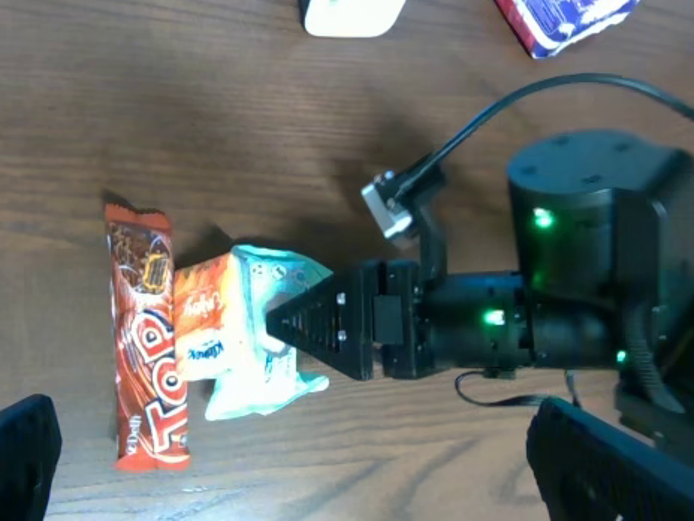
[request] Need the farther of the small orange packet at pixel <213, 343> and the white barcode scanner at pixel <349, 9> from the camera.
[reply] the white barcode scanner
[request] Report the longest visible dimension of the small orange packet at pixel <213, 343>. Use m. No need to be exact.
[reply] 0.07 metres
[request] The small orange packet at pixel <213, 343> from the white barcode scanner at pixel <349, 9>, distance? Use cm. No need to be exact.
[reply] 31 centimetres
